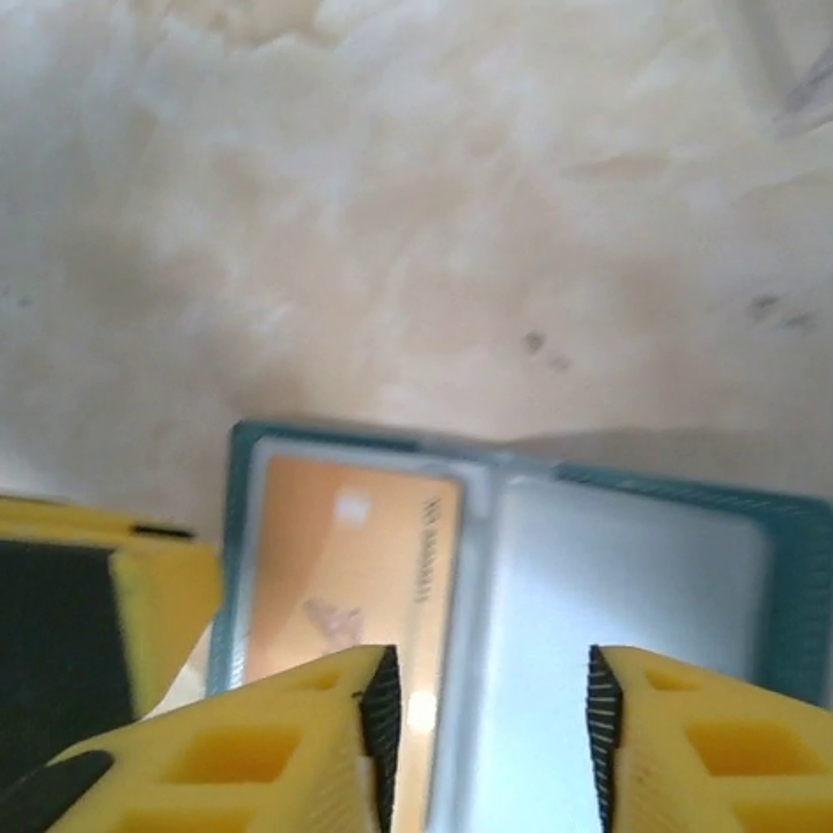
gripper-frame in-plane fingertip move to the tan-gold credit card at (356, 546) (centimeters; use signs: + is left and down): [3, 3]
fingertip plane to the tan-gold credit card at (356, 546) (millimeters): 73
